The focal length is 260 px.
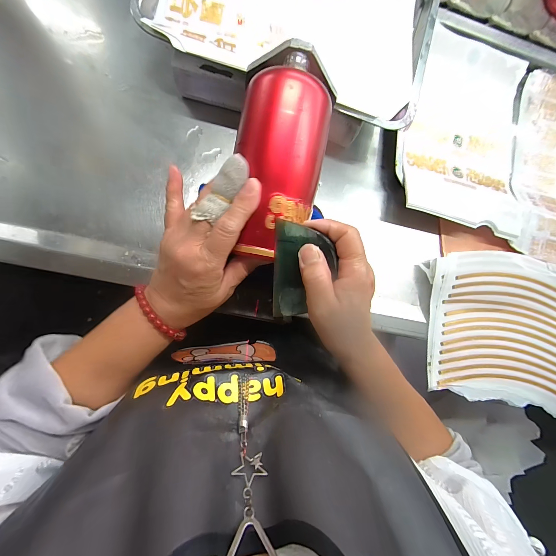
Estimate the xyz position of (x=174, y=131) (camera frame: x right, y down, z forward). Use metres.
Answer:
(-0.135, -0.194, 0.337)

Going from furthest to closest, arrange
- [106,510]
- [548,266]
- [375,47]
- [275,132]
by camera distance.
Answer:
1. [548,266]
2. [375,47]
3. [275,132]
4. [106,510]

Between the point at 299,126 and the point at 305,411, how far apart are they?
0.777ft

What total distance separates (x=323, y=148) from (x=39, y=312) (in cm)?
78.0

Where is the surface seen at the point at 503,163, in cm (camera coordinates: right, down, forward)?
(37.3, -19.1, 41.5)

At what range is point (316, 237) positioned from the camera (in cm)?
21.5

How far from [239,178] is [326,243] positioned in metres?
0.09

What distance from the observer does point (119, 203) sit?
0.32 m

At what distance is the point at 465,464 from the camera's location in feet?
0.88

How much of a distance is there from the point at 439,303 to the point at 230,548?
346mm

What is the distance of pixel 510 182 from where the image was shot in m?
0.41

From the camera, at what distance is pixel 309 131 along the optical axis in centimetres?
23.3

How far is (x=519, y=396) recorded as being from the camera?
0.35 metres

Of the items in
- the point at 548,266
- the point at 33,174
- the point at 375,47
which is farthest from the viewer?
the point at 33,174

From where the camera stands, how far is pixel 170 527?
12.9 centimetres

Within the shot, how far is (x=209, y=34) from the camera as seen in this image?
300mm

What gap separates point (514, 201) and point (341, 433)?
440 millimetres

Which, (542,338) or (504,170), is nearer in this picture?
(542,338)

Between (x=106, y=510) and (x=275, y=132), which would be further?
(x=275, y=132)

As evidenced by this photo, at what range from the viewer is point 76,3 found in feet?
1.11

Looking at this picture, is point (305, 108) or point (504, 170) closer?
point (305, 108)

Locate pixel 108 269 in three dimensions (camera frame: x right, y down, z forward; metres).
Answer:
(-0.195, -0.011, 0.303)

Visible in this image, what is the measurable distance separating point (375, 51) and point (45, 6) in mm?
436
